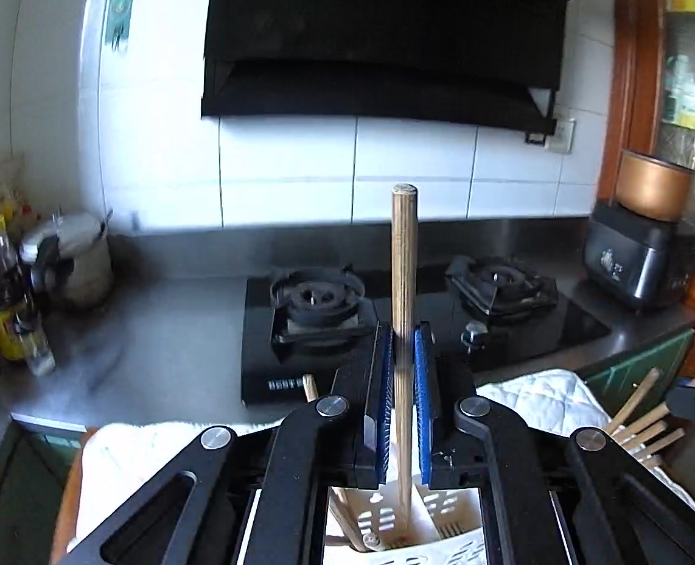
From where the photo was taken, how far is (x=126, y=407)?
50.1 cm

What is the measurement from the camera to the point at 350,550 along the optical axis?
0.204 metres

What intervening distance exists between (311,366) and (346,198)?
1.512 ft

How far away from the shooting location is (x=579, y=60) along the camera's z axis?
83.1 cm

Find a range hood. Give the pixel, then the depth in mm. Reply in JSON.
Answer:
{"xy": [389, 2], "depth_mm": 630}

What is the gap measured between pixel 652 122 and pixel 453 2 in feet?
2.406

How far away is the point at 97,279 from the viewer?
2.341 ft

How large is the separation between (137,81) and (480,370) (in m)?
0.952

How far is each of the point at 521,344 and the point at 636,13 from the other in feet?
3.670

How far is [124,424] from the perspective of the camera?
437 millimetres

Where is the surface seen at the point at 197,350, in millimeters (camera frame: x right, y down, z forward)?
(-277, 129, 645)

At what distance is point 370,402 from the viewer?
8.7cm

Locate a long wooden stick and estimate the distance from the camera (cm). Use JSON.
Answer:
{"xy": [403, 270], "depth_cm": 10.9}

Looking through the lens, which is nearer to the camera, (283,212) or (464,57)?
(464,57)

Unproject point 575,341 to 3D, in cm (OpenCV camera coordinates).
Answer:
(45.7, 13.3, 66.1)

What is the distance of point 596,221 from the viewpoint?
0.808m

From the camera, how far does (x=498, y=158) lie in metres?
0.938

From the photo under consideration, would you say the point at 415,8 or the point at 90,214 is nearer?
the point at 415,8

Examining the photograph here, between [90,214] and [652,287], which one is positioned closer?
[652,287]

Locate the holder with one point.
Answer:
[401,514]
